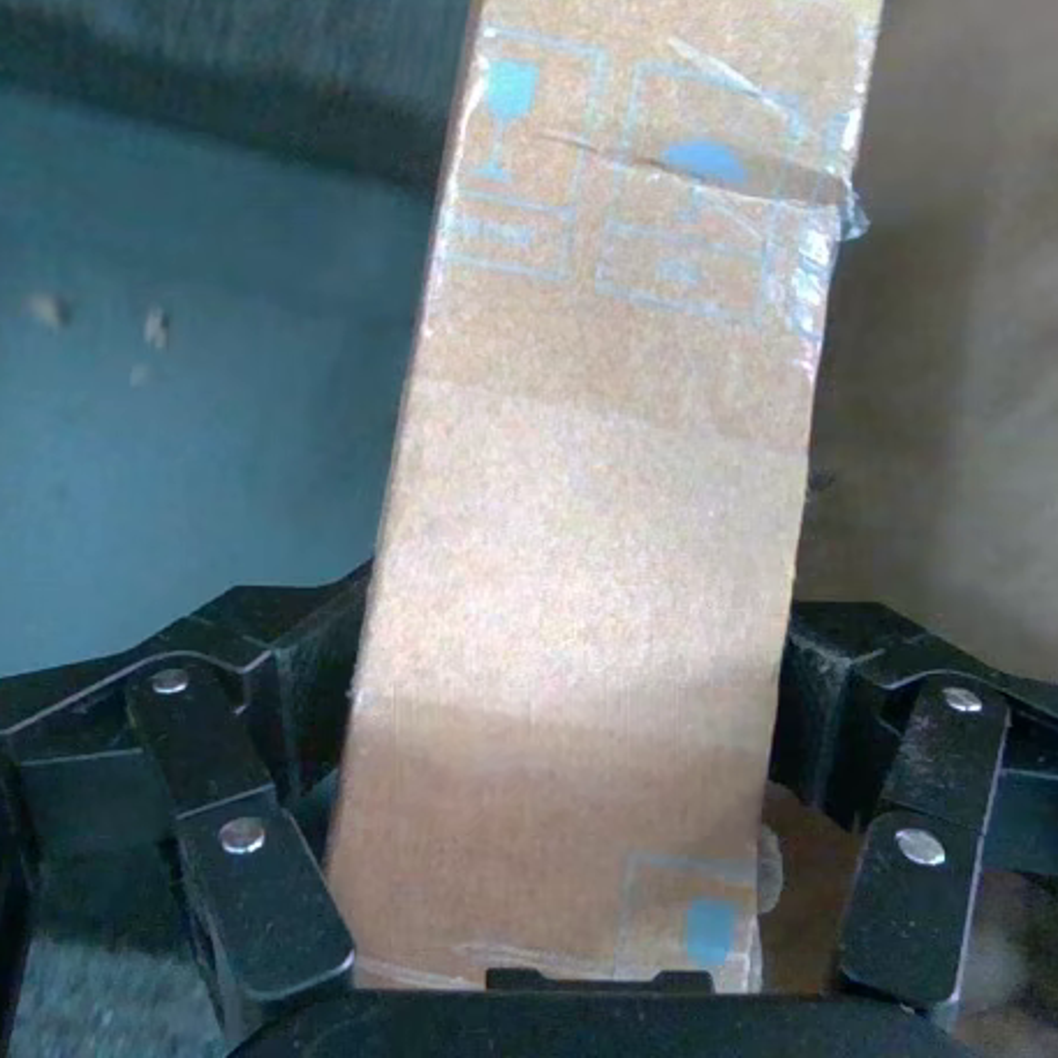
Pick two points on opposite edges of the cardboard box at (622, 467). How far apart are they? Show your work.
Real size ≈ 4.9 cm
Edges: (398, 439), (802, 491)
Size in the image = √((802 - 398)² + (491 - 439)²) = 407 px
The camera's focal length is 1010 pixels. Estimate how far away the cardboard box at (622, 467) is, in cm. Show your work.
Distance = focal length × real size / size in the image = 1010 × 4.9 / 407 = 12.2 cm
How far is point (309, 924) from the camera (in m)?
0.078
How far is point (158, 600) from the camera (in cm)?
34.7
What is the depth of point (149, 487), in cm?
34.2
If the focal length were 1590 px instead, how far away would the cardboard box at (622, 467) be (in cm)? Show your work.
Distance = focal length × real size / size in the image = 1590 × 4.9 / 407 = 19.1 cm
